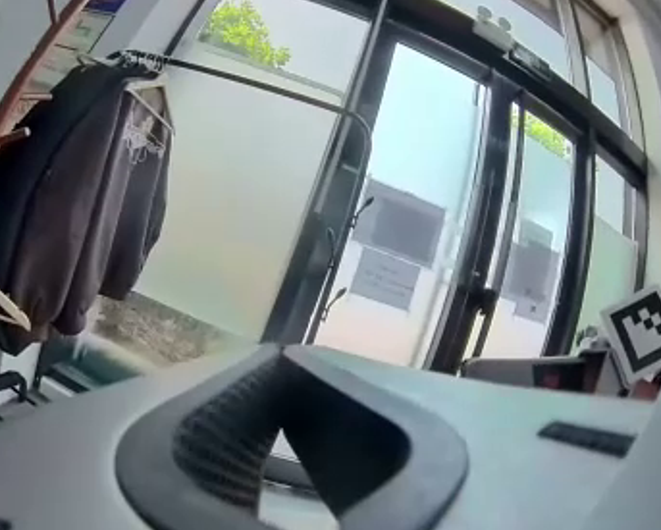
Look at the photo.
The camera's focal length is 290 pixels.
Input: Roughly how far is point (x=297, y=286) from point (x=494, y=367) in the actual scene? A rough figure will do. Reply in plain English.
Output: Measured point to point, point (x=297, y=286) and point (x=494, y=367) are 1.01 meters apart.
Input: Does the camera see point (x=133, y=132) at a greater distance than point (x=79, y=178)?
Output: Yes
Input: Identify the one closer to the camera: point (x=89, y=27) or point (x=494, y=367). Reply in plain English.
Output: Of point (x=89, y=27) and point (x=494, y=367), the lower depth value goes to point (x=494, y=367).
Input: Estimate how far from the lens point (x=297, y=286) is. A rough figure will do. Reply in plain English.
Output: From the viewpoint of this photo, point (x=297, y=286) is 1.23 meters away.
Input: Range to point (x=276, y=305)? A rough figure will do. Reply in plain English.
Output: From where the picture was taken, point (x=276, y=305) is about 1.20 meters away.
